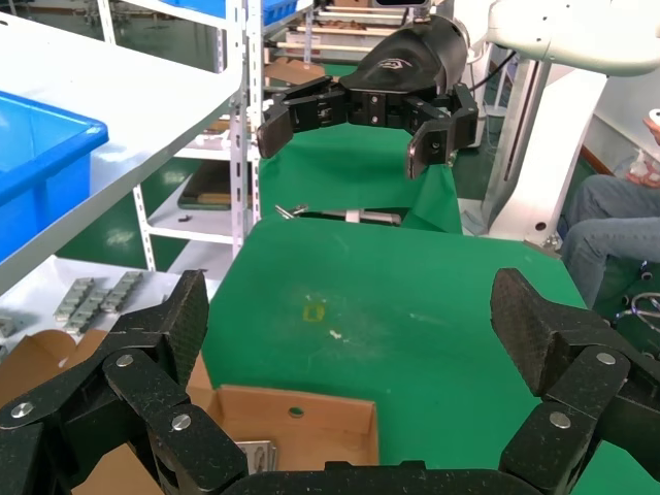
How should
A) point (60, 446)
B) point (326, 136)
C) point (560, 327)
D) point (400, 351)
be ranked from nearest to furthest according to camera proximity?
1. point (60, 446)
2. point (560, 327)
3. point (400, 351)
4. point (326, 136)

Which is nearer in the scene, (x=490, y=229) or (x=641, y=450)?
(x=641, y=450)

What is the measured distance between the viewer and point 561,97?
5.462 feet

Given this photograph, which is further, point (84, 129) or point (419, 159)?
point (84, 129)

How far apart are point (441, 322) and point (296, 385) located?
0.25 m

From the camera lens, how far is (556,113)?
1.69 m

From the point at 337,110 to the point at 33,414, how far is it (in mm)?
294

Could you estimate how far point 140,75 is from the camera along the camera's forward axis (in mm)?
687

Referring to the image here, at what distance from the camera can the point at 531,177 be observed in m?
1.83

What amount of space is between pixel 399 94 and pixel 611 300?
2148 mm

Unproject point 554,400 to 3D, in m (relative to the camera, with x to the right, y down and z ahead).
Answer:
(0.046, 0.031, 0.092)

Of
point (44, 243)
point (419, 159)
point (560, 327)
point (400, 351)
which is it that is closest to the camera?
point (560, 327)

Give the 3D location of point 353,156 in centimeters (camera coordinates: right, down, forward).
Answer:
(6.8, -27.2, 134.8)

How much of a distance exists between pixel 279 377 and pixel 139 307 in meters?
0.39

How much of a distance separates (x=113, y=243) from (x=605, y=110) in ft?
11.39

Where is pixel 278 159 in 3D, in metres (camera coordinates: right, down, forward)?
(-0.155, -0.265, 1.351)

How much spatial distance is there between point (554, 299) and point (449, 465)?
0.38 m

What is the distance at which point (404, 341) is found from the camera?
640 millimetres

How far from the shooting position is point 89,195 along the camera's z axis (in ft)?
1.23

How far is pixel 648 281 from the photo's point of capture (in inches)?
86.96

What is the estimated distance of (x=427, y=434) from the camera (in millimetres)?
518

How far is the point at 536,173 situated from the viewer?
1.82 m

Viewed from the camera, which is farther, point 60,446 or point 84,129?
point 84,129
